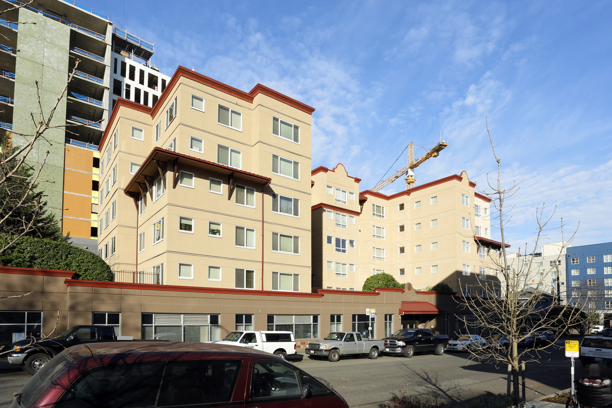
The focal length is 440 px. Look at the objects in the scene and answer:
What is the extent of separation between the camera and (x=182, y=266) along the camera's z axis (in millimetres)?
27500

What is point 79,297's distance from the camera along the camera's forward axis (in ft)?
74.0

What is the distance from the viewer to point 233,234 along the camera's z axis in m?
30.1

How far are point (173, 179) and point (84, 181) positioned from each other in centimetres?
3584

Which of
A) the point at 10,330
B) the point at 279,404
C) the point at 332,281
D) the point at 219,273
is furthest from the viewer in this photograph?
the point at 332,281

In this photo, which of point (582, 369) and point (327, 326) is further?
point (327, 326)

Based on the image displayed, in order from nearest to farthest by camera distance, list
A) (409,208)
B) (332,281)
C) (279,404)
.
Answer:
(279,404) < (332,281) < (409,208)

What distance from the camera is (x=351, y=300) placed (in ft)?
118

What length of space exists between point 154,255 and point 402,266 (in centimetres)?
3604

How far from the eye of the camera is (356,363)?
24.3 m

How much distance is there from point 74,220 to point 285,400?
57161mm

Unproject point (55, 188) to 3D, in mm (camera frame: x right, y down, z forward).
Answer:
(-29974, -1799, 53094)

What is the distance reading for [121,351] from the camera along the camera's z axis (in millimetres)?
5582

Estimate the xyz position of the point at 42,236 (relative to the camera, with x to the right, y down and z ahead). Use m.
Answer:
(-20.35, 2.51, 34.19)

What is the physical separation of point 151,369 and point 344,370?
16.3 meters

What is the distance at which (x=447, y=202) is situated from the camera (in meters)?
54.0

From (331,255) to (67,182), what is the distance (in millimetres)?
35416

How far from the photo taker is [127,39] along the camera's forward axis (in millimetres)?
71125

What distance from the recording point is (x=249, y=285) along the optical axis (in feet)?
99.7

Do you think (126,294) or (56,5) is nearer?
(126,294)

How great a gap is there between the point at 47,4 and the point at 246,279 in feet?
177

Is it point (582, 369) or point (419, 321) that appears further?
point (419, 321)

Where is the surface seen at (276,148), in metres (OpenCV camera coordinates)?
(-2.27, -4.21, 33.75)
